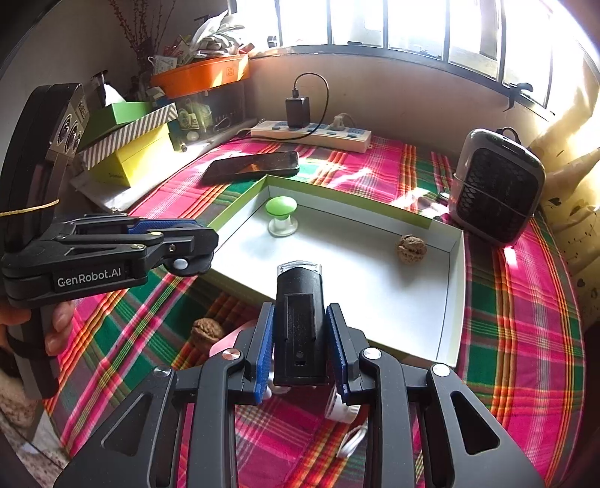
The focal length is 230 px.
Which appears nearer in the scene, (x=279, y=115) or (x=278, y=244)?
(x=278, y=244)

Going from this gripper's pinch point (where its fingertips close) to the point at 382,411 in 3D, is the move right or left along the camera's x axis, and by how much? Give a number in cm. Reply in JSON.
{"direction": "right", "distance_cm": 2.3}

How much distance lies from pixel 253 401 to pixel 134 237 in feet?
0.33

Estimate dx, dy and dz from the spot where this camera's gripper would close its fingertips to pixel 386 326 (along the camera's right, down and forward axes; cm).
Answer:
(7.2, 2.5, 4.7)

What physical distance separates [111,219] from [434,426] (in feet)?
0.72

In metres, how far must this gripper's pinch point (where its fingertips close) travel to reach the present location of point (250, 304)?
0.08

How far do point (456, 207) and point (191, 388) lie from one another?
1.015ft

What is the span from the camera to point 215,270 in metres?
0.18

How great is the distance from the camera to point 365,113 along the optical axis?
0.47m

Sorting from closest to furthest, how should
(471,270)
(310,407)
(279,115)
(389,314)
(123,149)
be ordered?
(310,407)
(389,314)
(471,270)
(123,149)
(279,115)

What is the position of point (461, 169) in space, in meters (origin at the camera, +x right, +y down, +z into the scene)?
(0.197, -0.100, 0.215)

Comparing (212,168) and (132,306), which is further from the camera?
(212,168)

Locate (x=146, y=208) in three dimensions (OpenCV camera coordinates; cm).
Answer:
(-25.2, -7.1, 32.1)

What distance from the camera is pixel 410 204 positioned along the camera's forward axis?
0.931 feet

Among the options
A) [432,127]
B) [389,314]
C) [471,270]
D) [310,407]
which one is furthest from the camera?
[432,127]

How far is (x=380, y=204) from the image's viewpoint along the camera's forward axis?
0.754ft

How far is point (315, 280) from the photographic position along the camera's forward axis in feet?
0.40

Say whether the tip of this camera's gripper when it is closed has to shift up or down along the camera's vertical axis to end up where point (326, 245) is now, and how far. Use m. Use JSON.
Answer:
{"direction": "up", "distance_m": 0.043}

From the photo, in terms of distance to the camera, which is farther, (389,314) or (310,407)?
(389,314)

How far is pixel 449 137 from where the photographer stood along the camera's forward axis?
1.318 feet

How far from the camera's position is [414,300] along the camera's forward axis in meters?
0.19

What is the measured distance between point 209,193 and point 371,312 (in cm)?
28.0

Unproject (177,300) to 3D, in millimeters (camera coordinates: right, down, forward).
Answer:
(-120, 48, 205)

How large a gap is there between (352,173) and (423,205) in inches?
4.77

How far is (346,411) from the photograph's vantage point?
4.54 inches

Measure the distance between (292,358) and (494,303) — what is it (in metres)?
0.22

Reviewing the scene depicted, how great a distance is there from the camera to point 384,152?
0.40 m
